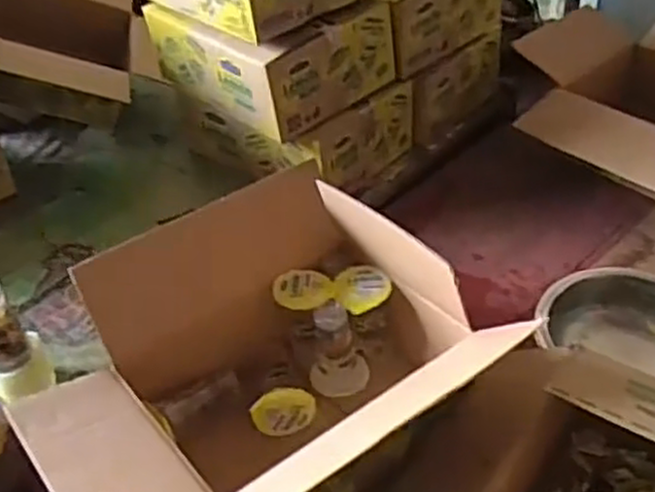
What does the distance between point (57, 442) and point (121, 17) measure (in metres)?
0.980

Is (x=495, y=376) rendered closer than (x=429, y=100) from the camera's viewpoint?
Yes

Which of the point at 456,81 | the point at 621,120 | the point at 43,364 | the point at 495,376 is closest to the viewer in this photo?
the point at 495,376

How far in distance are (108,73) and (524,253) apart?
75.8 cm

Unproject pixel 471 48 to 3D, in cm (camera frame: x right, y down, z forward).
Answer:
(24.1, -33.0, 124.6)

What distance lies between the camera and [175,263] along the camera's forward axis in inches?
34.01

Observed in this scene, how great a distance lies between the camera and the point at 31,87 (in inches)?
50.23

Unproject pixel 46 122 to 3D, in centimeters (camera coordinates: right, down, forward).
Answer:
(-53.0, -23.3, 140.1)

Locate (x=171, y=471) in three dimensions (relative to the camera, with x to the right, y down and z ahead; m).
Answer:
(-0.148, 0.213, 0.706)

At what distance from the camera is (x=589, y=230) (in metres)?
1.167

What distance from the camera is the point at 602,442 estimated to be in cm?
84.3

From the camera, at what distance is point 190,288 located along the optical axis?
878 mm

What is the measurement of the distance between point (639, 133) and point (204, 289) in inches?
27.14

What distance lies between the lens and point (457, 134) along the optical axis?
130.9 cm

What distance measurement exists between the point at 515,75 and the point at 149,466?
103.5 cm

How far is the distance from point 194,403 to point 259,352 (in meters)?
0.102

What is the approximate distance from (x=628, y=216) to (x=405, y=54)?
433mm

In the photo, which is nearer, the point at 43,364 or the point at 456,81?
the point at 43,364

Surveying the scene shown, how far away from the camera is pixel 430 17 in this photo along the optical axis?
1.151 meters

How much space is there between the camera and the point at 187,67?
117.7 cm

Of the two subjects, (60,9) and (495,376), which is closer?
(495,376)

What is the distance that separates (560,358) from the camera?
78.5cm

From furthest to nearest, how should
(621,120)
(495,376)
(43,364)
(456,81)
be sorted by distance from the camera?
(456,81) → (621,120) → (43,364) → (495,376)
